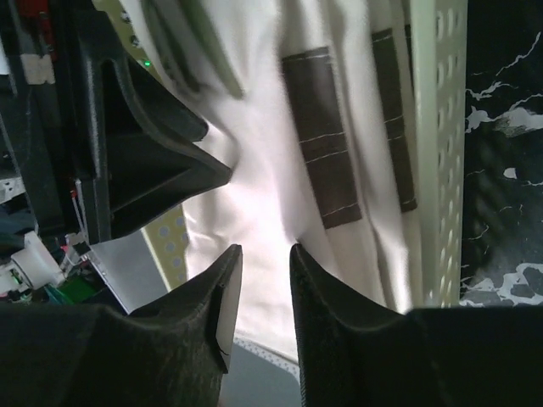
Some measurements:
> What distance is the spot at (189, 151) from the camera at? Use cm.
That's 15.9 centimeters.
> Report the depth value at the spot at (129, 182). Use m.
Roughly 0.154 meters.
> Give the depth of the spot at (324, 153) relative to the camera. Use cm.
About 15.5 centimeters.
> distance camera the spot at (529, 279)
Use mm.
Depth: 175 millimeters.
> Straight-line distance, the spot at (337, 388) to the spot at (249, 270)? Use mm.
It comes to 155 millimeters.
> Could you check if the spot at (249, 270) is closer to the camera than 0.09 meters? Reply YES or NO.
NO
